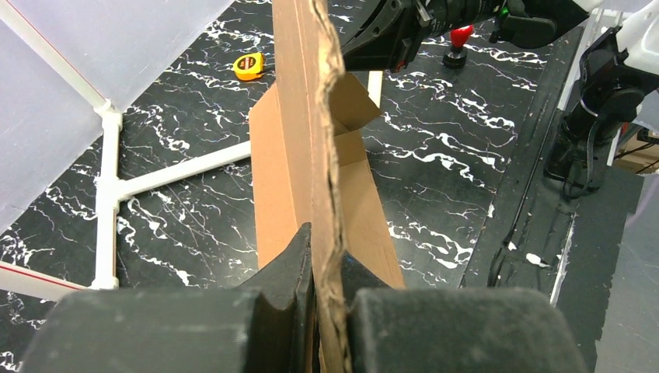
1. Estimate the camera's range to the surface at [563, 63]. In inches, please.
Estimated at 23.0 in.
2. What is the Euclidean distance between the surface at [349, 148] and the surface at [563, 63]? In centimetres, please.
About 42.0 cm.
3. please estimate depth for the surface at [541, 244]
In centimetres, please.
Roughly 44.0 cm from the viewpoint.
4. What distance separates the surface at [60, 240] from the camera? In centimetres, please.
55.6 cm, roughly.
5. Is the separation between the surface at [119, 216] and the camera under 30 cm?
No
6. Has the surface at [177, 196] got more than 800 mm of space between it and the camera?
No
